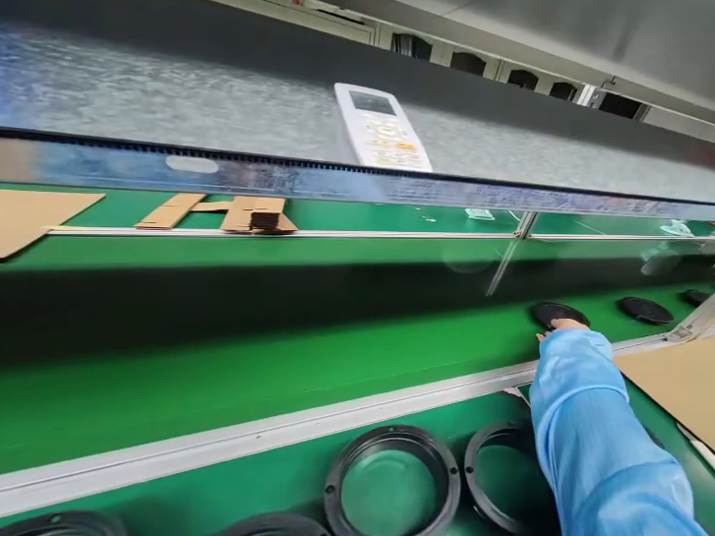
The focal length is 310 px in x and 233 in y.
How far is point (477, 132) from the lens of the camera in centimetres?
30.8

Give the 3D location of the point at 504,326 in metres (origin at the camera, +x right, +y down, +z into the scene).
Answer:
(0.307, 0.165, 0.608)

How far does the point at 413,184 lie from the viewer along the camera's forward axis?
0.206m

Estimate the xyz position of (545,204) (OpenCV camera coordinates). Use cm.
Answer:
(15.7, -7.3, 23.4)

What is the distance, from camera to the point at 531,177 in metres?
0.279

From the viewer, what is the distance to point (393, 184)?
8.08 inches

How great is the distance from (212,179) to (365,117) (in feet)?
0.420

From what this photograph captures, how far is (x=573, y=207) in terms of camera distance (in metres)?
0.241

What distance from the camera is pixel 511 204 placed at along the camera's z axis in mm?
228

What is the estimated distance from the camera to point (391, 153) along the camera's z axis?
0.211 meters

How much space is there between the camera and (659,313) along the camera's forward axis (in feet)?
1.931

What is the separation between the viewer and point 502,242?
111.8cm

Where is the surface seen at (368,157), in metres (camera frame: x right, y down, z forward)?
(0.009, -0.096, 0.211)
